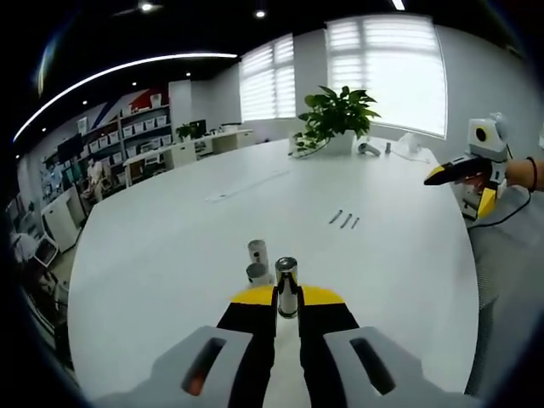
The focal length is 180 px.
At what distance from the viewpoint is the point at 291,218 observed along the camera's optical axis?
0.35 m

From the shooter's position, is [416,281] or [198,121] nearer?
[416,281]

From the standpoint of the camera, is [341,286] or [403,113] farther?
[403,113]

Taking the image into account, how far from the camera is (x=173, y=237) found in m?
0.30

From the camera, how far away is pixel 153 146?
139.28 inches

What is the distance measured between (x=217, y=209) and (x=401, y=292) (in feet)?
1.28

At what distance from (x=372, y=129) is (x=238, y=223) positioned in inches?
95.36

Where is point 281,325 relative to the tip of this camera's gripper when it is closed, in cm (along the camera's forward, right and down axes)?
(4.3, -0.6, 6.6)

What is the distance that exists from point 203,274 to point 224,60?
16.973 ft

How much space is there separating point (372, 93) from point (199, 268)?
2.63 meters

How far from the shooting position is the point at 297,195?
441 mm

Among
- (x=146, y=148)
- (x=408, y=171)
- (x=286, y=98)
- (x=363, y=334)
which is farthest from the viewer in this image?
(x=146, y=148)

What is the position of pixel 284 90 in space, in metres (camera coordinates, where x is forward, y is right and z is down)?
(2.820, -0.004, -2.163)

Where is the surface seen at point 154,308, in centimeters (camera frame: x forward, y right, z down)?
(16.0, -17.0, 13.3)

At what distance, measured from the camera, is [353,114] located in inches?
29.00

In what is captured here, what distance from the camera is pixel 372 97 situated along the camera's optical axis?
1871 mm

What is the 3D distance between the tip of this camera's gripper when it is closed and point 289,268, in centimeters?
2.0

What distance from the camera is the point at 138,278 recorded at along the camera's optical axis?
0.657 feet

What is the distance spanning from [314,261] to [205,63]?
5.53m

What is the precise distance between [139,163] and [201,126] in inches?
79.41

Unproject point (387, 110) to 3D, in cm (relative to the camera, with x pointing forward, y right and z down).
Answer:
(182.6, 135.0, -128.1)

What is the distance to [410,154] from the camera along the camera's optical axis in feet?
3.14

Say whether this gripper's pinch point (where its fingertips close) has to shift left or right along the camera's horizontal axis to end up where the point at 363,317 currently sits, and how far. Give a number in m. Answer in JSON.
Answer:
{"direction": "right", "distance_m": 0.083}

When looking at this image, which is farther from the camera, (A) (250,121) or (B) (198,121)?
(A) (250,121)

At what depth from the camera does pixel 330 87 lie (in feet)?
7.18

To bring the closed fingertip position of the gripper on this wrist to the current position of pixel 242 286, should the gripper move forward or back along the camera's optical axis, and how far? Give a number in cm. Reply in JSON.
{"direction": "forward", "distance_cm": 9.2}

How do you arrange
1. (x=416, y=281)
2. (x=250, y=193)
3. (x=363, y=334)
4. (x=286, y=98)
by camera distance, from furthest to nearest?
1. (x=286, y=98)
2. (x=250, y=193)
3. (x=416, y=281)
4. (x=363, y=334)
